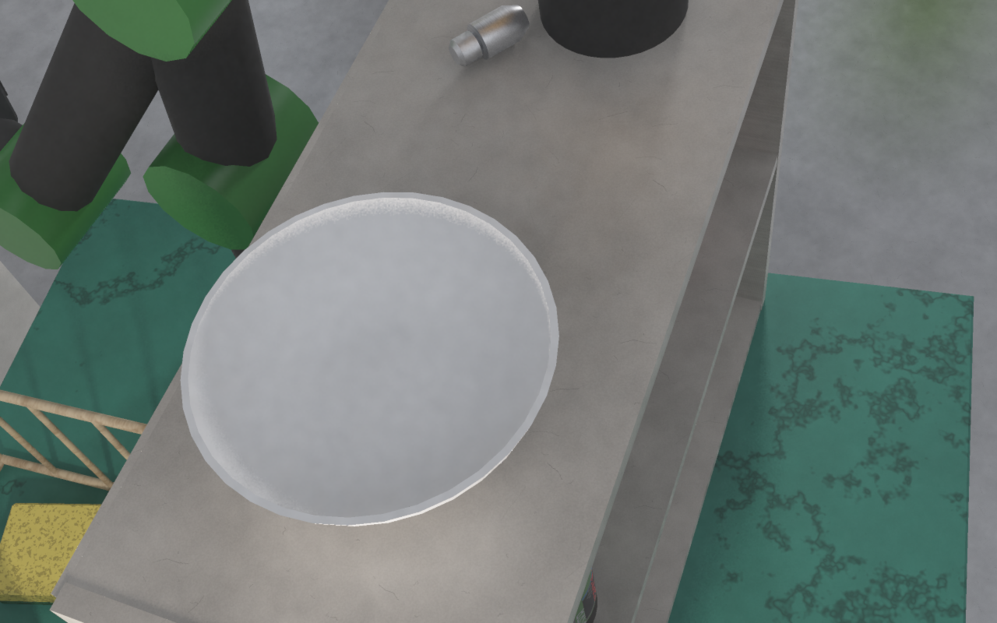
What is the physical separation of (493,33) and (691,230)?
145 mm

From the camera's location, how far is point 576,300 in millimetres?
496

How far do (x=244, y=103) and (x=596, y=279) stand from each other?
322 mm

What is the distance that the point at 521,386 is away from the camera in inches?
17.91

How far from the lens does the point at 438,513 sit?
1.482 feet

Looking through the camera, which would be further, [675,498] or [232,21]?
[675,498]

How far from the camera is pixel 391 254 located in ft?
1.63

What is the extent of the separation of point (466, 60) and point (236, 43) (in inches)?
7.11

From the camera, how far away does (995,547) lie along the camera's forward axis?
1555mm

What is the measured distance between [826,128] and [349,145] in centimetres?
156.8

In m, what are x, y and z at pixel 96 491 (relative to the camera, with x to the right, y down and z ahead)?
(-0.312, 0.140, 0.895)

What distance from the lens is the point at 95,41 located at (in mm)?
676

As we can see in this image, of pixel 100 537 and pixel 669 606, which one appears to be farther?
pixel 669 606

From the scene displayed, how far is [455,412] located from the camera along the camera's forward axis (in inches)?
18.51

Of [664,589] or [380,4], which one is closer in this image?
[664,589]

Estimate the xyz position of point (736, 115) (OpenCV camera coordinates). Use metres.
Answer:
(0.111, -0.092, 0.539)

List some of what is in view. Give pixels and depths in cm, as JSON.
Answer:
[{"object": "plug", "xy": [489, 35], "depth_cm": 56.5}]

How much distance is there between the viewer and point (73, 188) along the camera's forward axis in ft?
2.74
